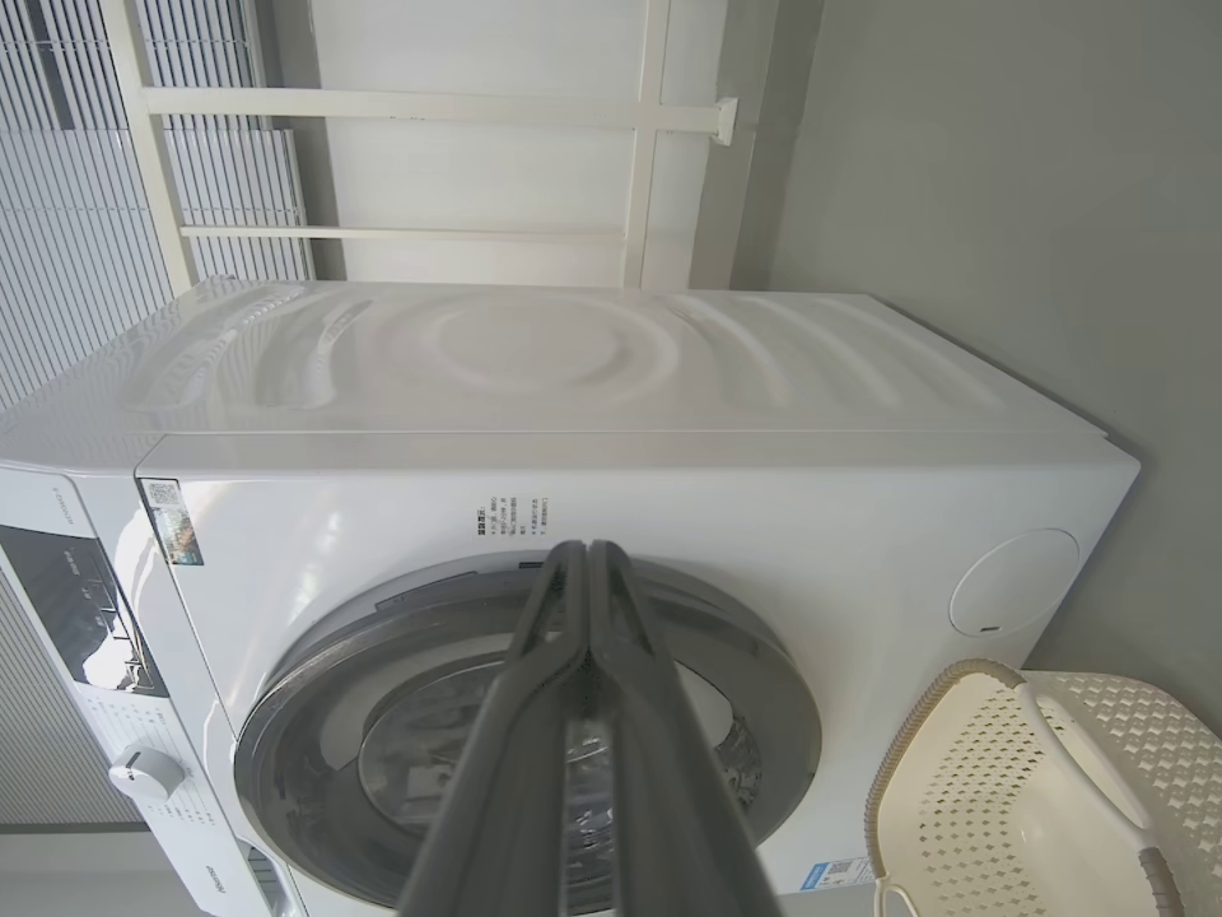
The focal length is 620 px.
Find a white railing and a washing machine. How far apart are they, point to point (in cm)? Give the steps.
White railing: at (642, 116), depth ≈ 112.5 cm
Washing machine: at (280, 494), depth ≈ 39.3 cm
Offset in the image plane ≈ 76.9 cm
Depth offset = 112.5 - 39.3 = 73.2 cm
Total distance = √(offset in the image plane² + depth offset²) = √(76.9² + 73.2²) = 106.2 cm
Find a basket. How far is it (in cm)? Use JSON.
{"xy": [1146, 825], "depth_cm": 33.5}
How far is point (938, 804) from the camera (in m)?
0.585
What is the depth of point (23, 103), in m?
1.133
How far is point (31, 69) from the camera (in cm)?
110.7
